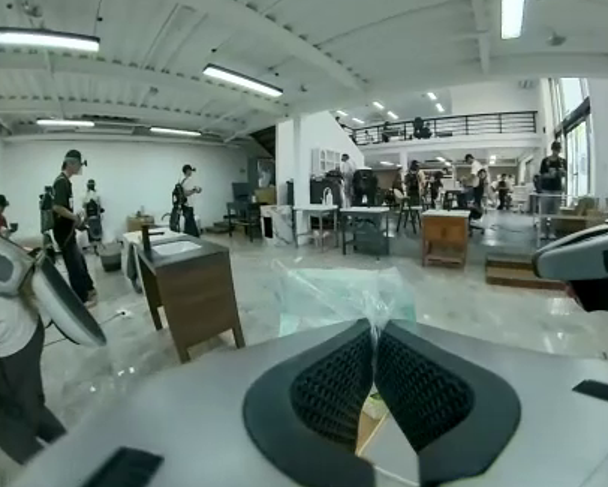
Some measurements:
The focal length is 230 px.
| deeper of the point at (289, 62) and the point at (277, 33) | the point at (289, 62) |
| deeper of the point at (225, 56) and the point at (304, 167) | the point at (304, 167) |
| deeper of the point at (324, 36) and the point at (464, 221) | the point at (464, 221) |
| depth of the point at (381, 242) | 12 feet |
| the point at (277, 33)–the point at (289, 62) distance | 3 feet |
